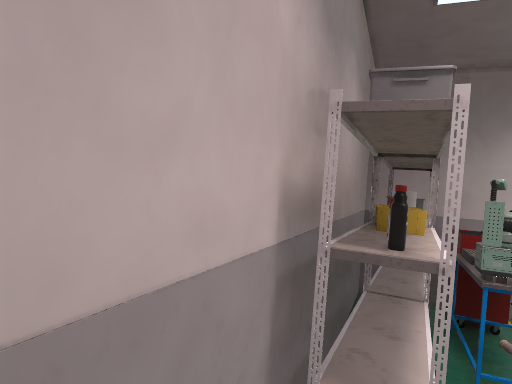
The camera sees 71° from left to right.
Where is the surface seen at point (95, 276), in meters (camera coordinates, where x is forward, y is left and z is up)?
(0.521, 0.234, -0.123)

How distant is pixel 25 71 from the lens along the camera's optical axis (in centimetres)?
40.3

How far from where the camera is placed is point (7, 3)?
1.244 feet

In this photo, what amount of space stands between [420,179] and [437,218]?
0.516m

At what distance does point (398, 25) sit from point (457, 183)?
288.3cm

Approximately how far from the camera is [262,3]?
1.015 meters

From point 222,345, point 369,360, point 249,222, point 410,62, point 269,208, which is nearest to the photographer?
point 222,345

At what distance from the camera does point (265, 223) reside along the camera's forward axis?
1.179m

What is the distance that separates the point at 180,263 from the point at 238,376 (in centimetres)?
52.5

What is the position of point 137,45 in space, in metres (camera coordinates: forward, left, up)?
(0.564, 0.187, 0.231)

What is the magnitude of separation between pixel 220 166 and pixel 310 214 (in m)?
1.008

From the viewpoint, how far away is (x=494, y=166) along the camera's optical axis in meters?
4.158

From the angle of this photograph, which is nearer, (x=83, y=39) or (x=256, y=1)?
(x=83, y=39)

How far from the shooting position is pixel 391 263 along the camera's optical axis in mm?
1095

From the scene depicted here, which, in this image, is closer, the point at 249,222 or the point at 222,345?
the point at 222,345

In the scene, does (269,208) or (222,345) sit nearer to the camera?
(222,345)

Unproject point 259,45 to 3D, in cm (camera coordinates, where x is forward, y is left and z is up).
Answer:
(101.8, -1.0, 41.8)

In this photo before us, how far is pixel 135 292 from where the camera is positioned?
60.5 cm

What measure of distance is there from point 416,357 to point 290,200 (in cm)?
84.9

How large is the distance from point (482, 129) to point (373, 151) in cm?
286.0

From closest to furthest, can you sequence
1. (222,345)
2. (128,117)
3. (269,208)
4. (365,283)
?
1. (128,117)
2. (222,345)
3. (269,208)
4. (365,283)

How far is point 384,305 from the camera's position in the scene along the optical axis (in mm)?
2165

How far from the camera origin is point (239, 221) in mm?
983
